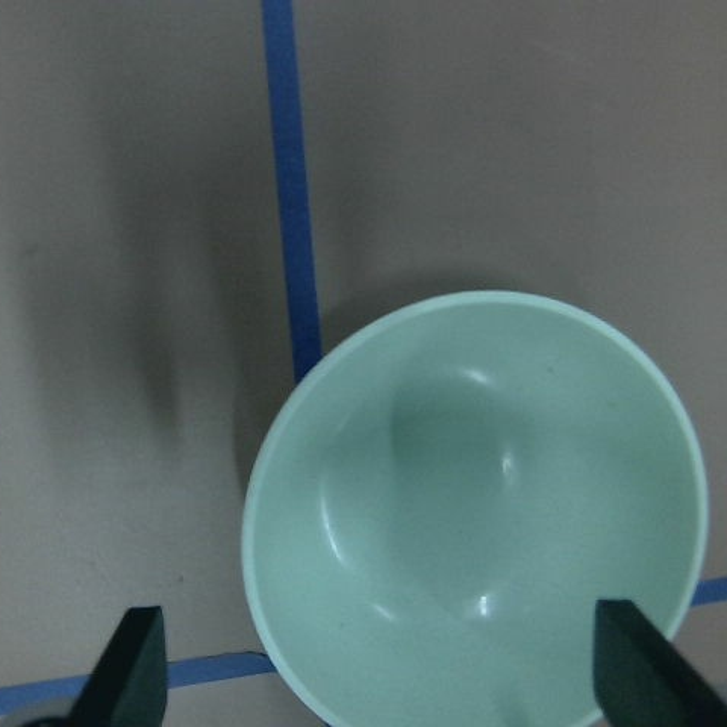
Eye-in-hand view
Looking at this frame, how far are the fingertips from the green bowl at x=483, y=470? 0.092 m
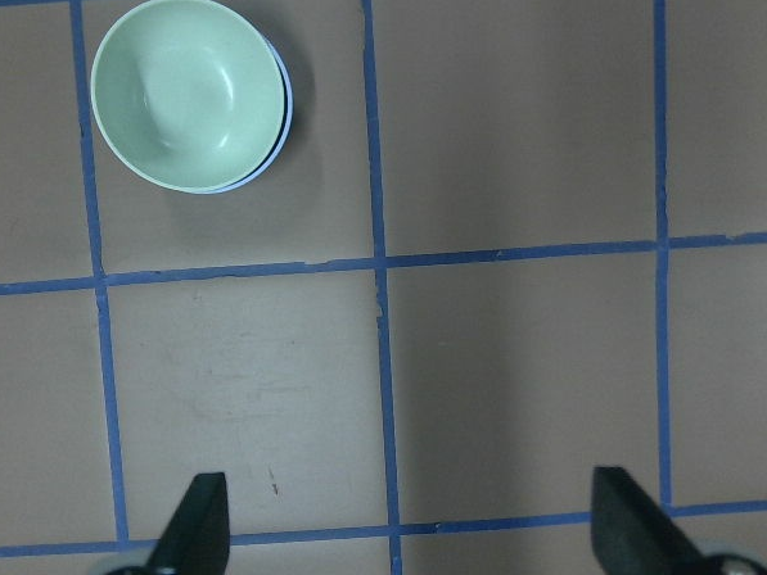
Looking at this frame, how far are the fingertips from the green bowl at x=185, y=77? 0.417 m
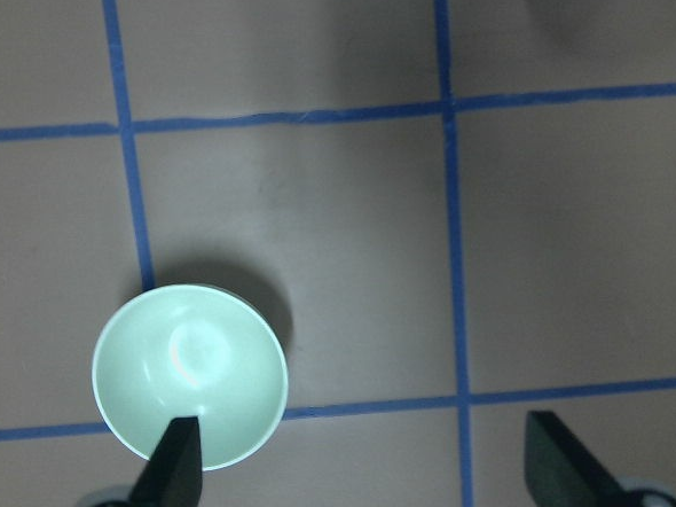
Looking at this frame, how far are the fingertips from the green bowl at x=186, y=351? 0.282 m
